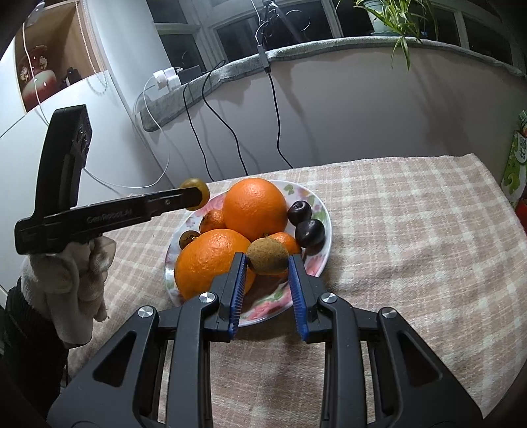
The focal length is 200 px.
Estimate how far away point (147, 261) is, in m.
0.26
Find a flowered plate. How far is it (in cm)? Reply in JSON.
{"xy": [267, 299], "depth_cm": 15.0}
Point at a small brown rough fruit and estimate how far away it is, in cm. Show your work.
Pixel: (267, 256)
Edge pixels: (267, 237), (267, 274)
Apparent size = 274 − 237 = 37 px
Actual size ≈ 2.4 cm
Distance from the camera = focal length × actual size / apparent size = 200 × 2.4 / 37 = 13.0 cm
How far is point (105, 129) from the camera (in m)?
0.42
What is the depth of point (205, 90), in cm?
41.3
